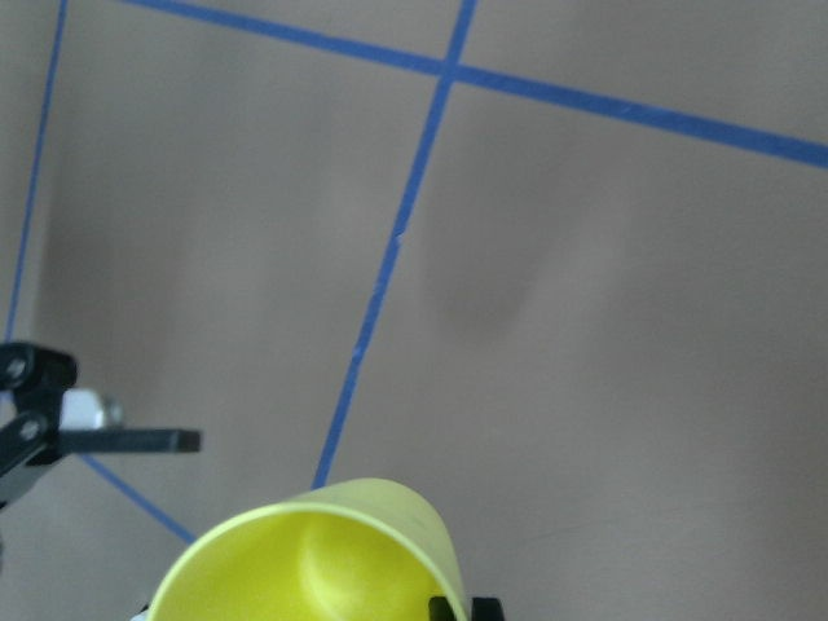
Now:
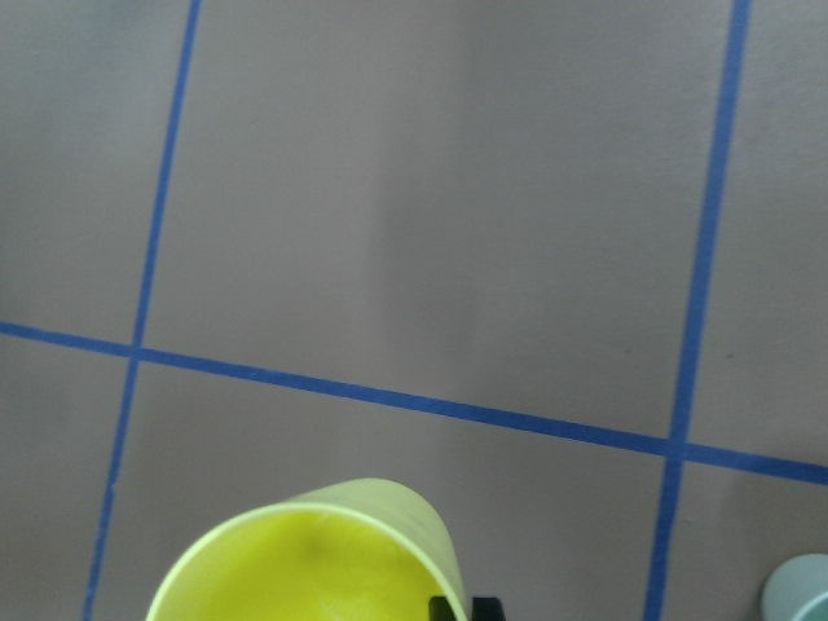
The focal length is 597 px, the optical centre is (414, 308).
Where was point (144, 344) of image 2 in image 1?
[462, 60]
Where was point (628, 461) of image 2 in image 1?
out of view
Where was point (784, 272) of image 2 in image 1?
out of view
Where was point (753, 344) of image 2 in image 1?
out of view
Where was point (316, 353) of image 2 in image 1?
[737, 87]
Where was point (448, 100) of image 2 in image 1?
out of view
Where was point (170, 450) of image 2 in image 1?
[483, 202]
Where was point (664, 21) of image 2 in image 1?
out of view
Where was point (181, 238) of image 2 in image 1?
out of view
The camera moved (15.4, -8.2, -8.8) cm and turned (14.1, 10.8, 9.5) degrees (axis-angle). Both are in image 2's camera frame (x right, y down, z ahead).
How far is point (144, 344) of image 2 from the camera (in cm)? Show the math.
In image 1: (462, 60)
Lens distortion: small
Without the rotation = (462, 60) rotated by (-14.1, -10.8, -9.5) degrees = (322, 223)
Shift in x = 322 − 144 = 178 px
Pixels from centre = 322 − 414 = -92 px
Depth = (focal length × move right − pixels from centre × move ahead) ÷ shift = (597 × 15.4 − (-92) × (-8.8)) ÷ 178 = (9193.8 − 809.6) ÷ 178 = 8384.2 ÷ 178 = 47.1 cm
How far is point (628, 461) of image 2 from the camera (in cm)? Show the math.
In image 1: out of view, so can't triangulate
Estimated depth ≈ 35.1 cm
